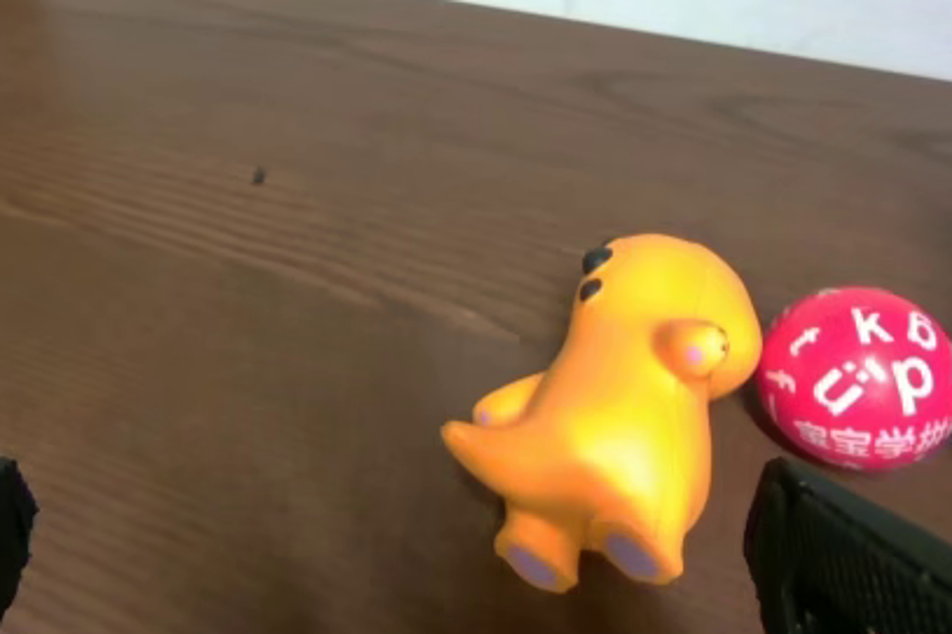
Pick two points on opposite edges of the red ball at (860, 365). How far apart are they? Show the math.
Physical size: about 6.2 cm
Edge pixels: (860, 286), (860, 469)
Size in the image = 469 - 286 = 183 px
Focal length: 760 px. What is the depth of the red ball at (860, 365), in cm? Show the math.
Distance from the camera = focal length * physical size / size in the image = 760 * 6.2 / 183 = 25.7 cm
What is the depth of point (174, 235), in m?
0.370
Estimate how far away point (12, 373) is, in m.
0.299
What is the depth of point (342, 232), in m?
0.376
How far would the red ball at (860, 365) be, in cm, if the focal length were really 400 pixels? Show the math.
Distance from the camera = focal length * physical size / size in the image = 400 * 6.2 / 183 = 13.6 cm
